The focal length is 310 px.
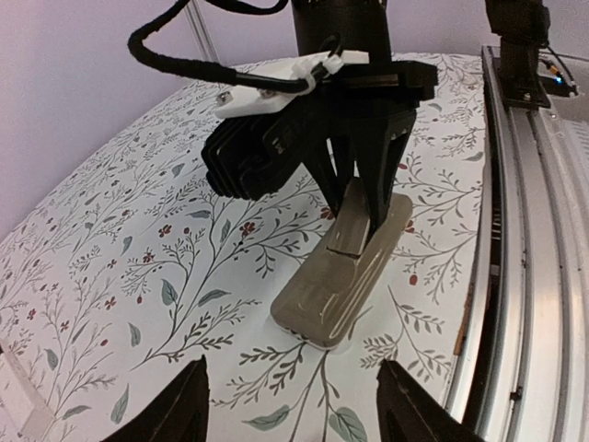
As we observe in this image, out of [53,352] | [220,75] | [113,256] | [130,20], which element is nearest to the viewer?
[220,75]

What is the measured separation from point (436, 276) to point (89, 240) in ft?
1.230

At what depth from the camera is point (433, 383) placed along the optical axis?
143 mm

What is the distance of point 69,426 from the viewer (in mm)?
160

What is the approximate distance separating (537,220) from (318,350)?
19.3 cm

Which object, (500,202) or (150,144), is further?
(150,144)

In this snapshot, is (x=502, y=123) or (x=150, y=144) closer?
(x=502, y=123)

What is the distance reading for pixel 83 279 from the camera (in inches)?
11.11

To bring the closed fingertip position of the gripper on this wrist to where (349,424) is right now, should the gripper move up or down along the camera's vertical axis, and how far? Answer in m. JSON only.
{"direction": "down", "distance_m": 0.058}

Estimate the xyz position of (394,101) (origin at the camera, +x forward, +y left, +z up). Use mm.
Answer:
(152, -54, 61)

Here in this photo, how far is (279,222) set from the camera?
270 millimetres

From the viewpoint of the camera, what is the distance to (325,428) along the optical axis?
0.141 m

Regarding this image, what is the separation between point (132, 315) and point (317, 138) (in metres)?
0.211

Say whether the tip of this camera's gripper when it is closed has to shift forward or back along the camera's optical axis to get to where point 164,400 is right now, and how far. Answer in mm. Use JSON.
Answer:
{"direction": "back", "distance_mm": 27}

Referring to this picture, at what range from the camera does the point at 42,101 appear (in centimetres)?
46.9

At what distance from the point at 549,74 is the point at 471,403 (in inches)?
19.91

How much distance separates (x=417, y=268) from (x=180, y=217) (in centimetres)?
23.3

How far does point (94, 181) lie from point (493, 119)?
0.605 meters

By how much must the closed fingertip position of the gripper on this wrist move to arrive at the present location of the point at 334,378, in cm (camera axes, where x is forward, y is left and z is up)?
(6.8, -2.4, -4.0)

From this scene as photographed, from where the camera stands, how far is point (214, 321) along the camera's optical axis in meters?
0.210

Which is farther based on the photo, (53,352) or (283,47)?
(283,47)

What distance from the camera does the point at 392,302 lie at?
0.188 meters

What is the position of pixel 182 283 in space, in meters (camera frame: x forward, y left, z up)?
(0.245, 0.091, -0.055)

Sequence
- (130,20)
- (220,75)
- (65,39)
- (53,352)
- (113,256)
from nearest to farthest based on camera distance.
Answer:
(220,75), (53,352), (113,256), (65,39), (130,20)

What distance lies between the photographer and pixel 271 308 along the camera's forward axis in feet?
0.619

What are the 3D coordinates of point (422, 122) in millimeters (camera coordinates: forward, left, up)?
(334, -152, 110)

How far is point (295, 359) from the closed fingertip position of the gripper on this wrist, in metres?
0.089
